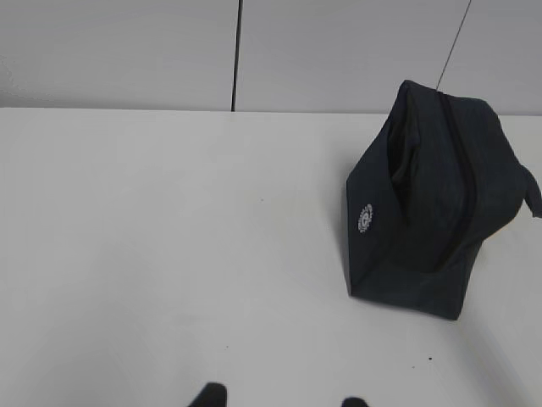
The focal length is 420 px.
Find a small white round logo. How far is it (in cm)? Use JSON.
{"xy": [366, 217], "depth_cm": 52.1}
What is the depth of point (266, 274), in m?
0.526
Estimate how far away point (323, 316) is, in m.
0.489
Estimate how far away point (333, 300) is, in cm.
50.6
